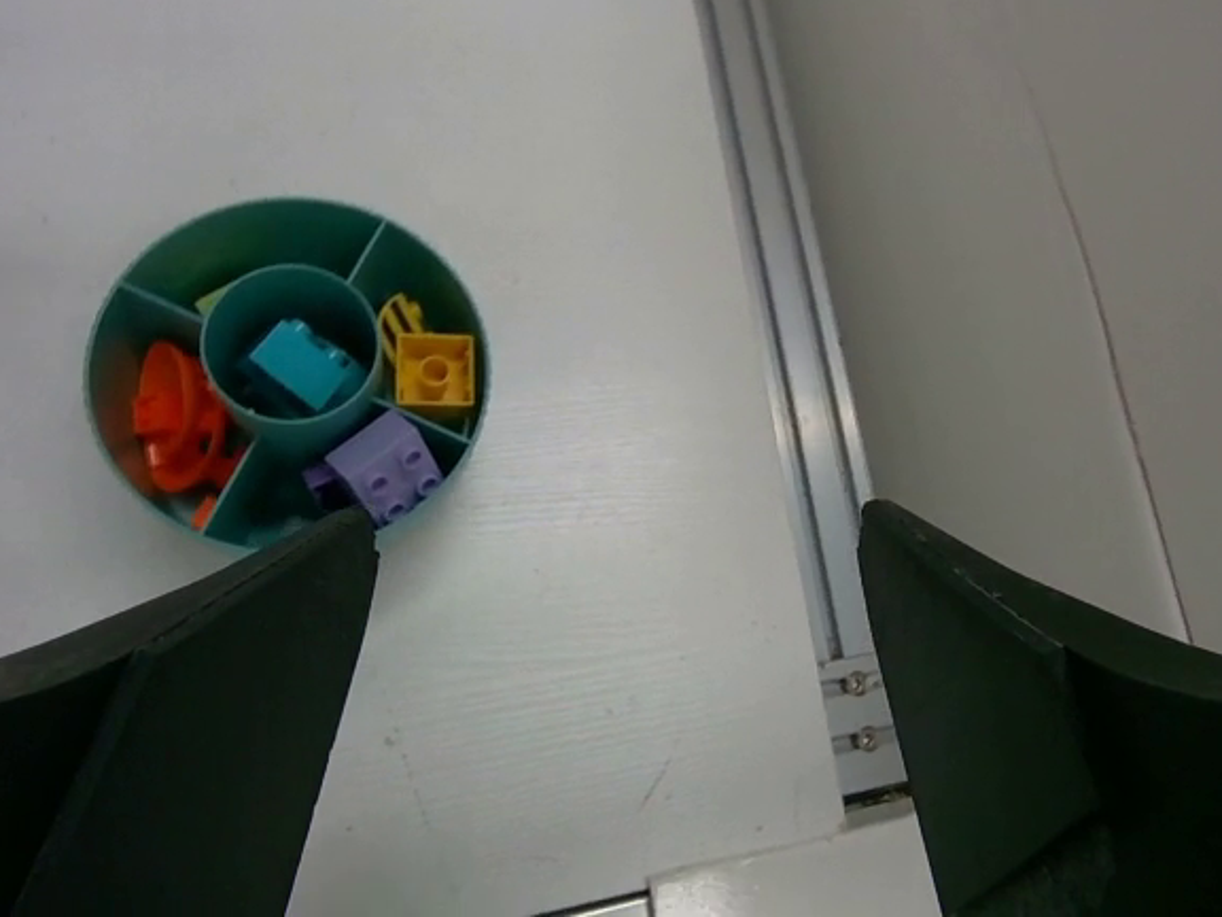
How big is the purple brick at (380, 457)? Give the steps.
Physical size ≈ 3.4 cm
Opposite edges: (360, 431), (417, 503)
Size in the image = √((417 - 360)² + (503 - 431)²) = 92 px
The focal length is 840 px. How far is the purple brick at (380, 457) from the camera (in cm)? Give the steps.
Depth = focal length × physical size / size in the image = 840 × 3.4 / 92 = 31.0 cm
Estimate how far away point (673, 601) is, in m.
0.437
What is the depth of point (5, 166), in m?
0.405
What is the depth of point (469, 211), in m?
0.468
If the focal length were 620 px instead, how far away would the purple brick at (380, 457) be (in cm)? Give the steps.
Depth = focal length × physical size / size in the image = 620 × 3.4 / 92 = 22.9 cm
